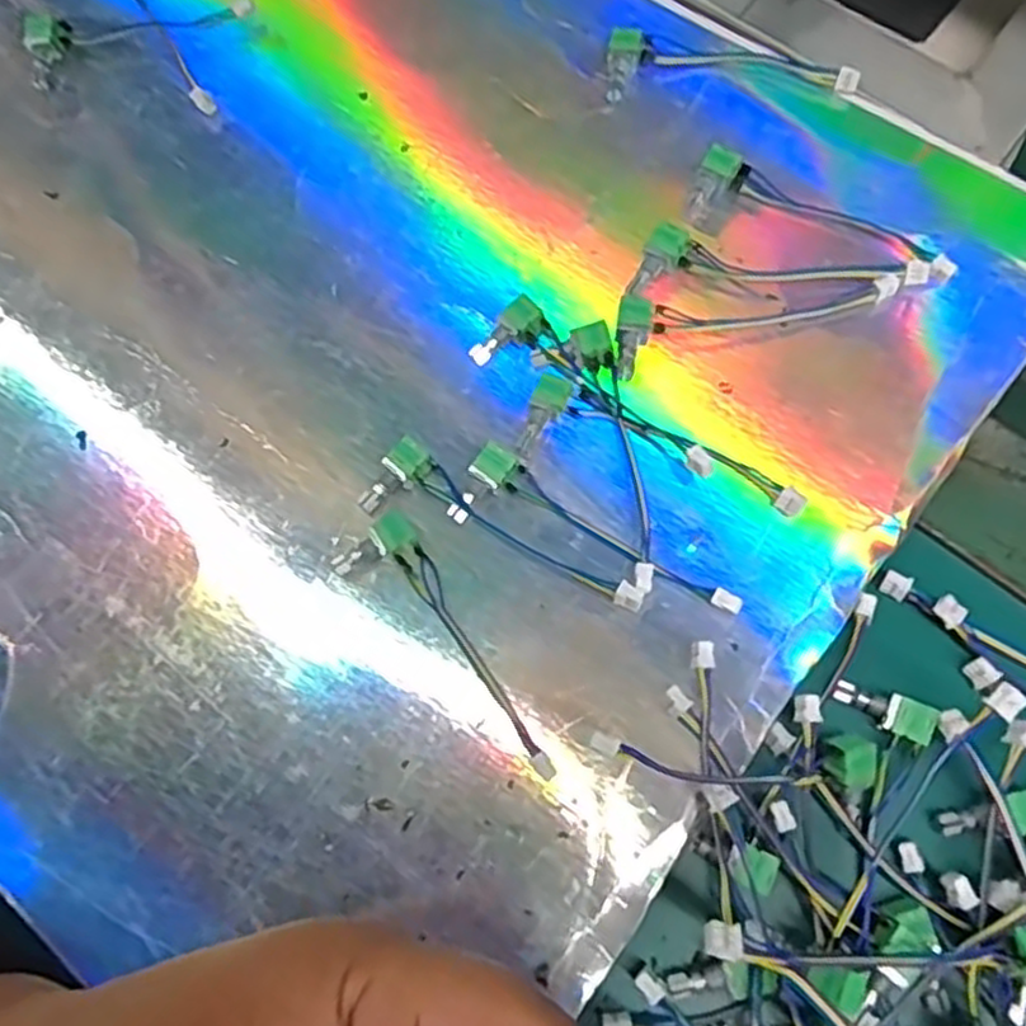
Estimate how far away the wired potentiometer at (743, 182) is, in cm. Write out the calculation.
Opposite edges: (699, 164), (952, 276)
Actual size: about 9.5 cm
Size in pixels = sqrt((952 - 699)^2 + (276 - 164)^2) = 277 px
Focal length: about 860 px
Distance from the camera = focal length * actual size / size in pixels = 860 * 9.5 / 277 = 29.5 cm
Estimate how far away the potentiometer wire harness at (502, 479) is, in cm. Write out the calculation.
Opposite edges: (479, 449), (738, 614)
Actual size: about 9.4 cm
Size in pixels = sqrt((738 - 479)^2 + (614 - 449)^2) = 307 px
Distance from the camera = focal length * actual size / size in pixels = 860 * 9.4 / 307 = 26.3 cm
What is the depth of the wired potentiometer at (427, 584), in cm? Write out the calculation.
Opposite edges: (337, 559), (555, 774)
Actual size: about 9.2 cm
Size in pixels = sqrt((555 - 337)^2 + (774 - 559)^2) = 306 px
Distance from the camera = focal length * actual size / size in pixels = 860 * 9.2 / 306 = 25.9 cm
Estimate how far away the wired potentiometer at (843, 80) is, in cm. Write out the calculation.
Opposite edges: (605, 71), (858, 72)
Actual size: about 9.5 cm
Size in pixels = sqrt((858 - 605)^2 + (72 - 71)^2) = 253 px
Distance from the camera = focal length * actual size / size in pixels = 860 * 9.5 / 253 = 32.3 cm
